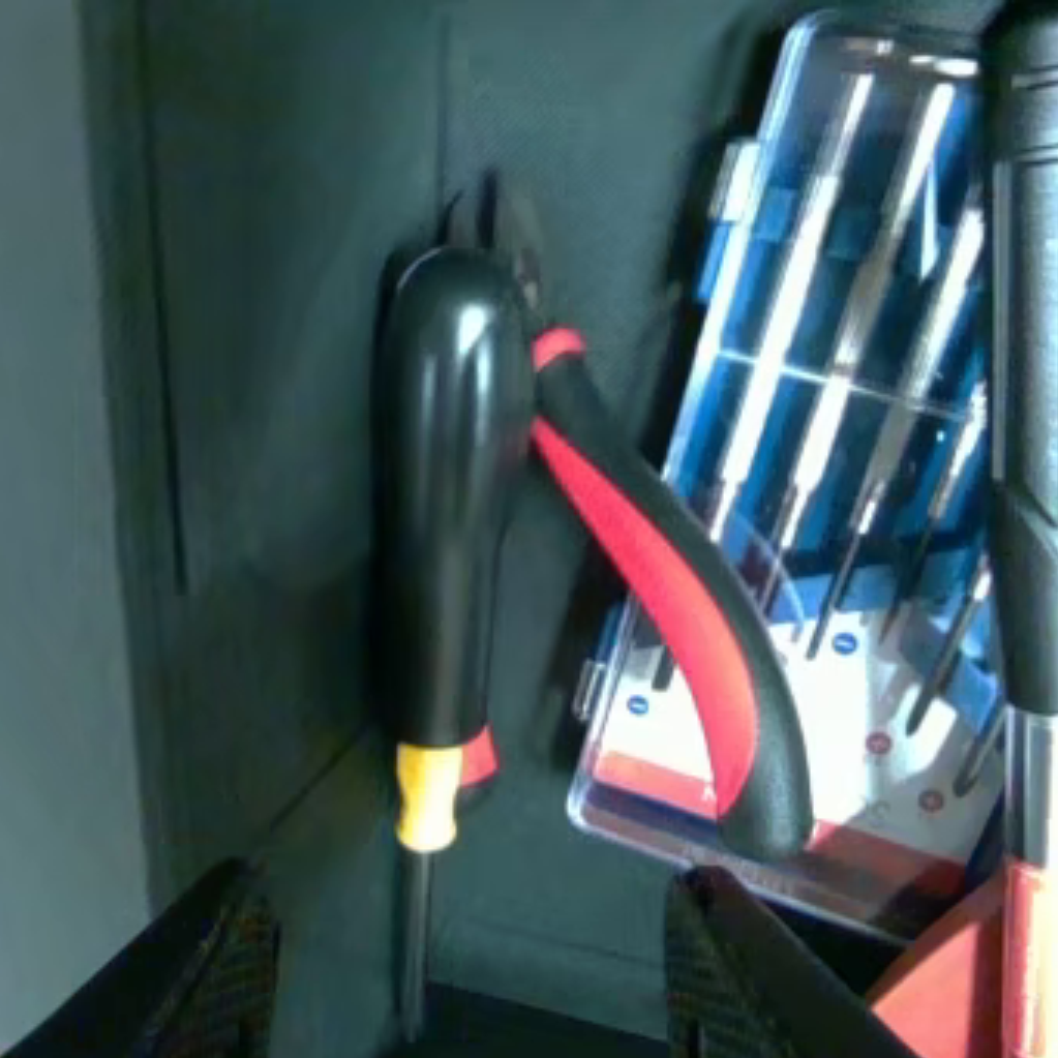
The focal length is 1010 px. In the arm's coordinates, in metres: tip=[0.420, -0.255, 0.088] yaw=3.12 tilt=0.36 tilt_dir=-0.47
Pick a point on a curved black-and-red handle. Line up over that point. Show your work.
Curved black-and-red handle: at (665, 556)
Spot straight below the gripper: (637, 608)
Gap right in the image ≈ 0.009 m
Gap up in the image ≈ 0.020 m
Image right, in the arm's axes = (cos(yaw), sin(yaw)) = (cos(3.12), sin(3.12)) = (-1.000, 0.022)
Image up, in the arm's axes = (-sin(yaw), cos(yaw)) = (-0.022, -1.000)
Move = gap right · image right + gap up · image up = 0.009 · (-1.000, 0.022) + 0.020 · (-0.022, -1.000) = (-0.009, -0.020) m
New position = tip + move = (0.420, -0.255) + (-0.009, -0.020) = (0.411, -0.275) m
Length of the move = √((-0.009)² + (-0.020)²) = 0.022 m
Lined up before moving (within 0.02 m)? 0.022 ≥ 0.02, so no
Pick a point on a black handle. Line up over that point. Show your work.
Black handle: at (451, 392)
Spot straight below the gripper: (637, 608)
Gap right in the image ≈ -0.023 m
Gap up in the image ≈ 0.041 m
Image right, in the arm's axes = (cos(yaw), sin(yaw)) = (cos(3.12), sin(3.12)) = (-1.000, 0.022)
Image up, in the arm's axes = (-sin(yaw), cos(yaw)) = (-0.022, -1.000)
Move = gap right · image right + gap up · image up = -0.023 · (-1.000, 0.022) + 0.041 · (-0.022, -1.000) = (0.022, -0.042) m
New position = tip + move = (0.420, -0.255) + (0.022, -0.042) = (0.442, -0.297) m
Length of the move = √(0.022² + (-0.042)²) = 0.047 m
Lined up before moving (within 0.02 m)? 0.047 ≥ 0.02, so no
